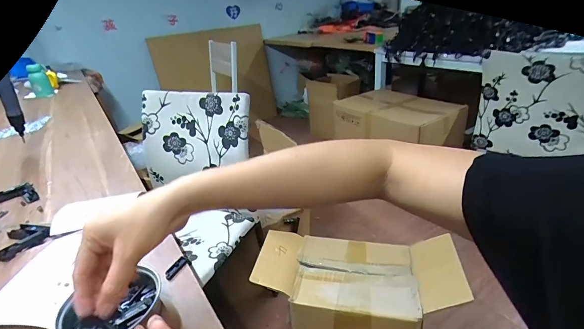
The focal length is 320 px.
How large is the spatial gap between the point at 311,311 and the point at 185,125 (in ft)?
2.218

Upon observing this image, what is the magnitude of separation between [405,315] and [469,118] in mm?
1660

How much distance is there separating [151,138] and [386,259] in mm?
848

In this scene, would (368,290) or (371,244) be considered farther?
(371,244)

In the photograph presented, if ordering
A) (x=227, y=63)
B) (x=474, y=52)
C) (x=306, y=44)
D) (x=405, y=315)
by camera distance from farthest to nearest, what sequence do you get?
(x=306, y=44) → (x=227, y=63) → (x=474, y=52) → (x=405, y=315)

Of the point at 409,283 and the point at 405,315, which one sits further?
the point at 409,283

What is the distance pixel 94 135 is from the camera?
0.916 metres

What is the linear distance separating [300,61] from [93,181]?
2.252m

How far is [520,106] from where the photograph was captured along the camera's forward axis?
1.159 m

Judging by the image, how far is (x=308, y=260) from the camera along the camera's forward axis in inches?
38.50

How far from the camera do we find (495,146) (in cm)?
128.7

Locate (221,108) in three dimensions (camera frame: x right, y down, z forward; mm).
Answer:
(-213, -168, 979)

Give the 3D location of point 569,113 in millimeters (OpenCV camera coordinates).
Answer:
(912, -169, 1063)

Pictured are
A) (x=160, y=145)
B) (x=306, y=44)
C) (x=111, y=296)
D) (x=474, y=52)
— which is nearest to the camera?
(x=111, y=296)

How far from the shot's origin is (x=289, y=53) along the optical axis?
2.700 m

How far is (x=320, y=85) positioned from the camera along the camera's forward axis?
7.982 feet

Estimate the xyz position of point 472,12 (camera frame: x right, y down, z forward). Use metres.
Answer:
(0.855, -0.721, 1.531)

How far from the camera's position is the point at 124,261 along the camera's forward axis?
0.274 m

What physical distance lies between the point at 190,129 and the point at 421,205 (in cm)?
89.1

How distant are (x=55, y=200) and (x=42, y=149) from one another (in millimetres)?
322

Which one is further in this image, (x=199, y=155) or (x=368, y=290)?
(x=199, y=155)

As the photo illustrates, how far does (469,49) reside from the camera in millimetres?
1529

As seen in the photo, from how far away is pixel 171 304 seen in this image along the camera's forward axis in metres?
0.370
